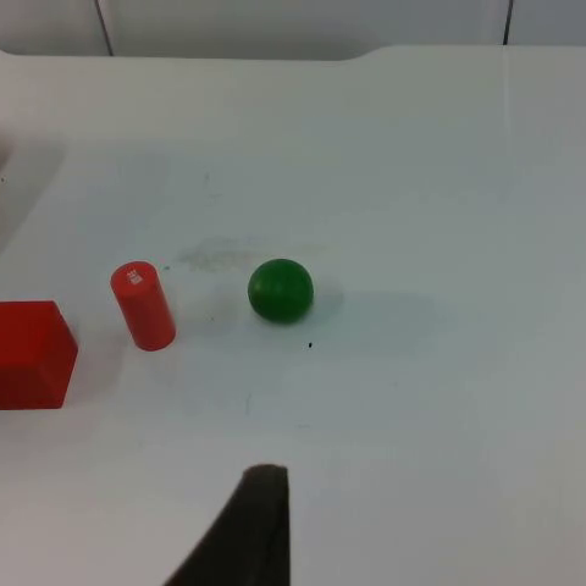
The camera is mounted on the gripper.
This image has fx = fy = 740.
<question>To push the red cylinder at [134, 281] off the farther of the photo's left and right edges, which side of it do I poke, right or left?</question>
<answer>left</answer>
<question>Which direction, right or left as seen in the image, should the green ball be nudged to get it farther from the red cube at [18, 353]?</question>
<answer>right</answer>
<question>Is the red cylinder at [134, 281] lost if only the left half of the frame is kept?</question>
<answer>no</answer>
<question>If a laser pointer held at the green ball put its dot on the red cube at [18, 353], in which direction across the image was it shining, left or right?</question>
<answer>left</answer>
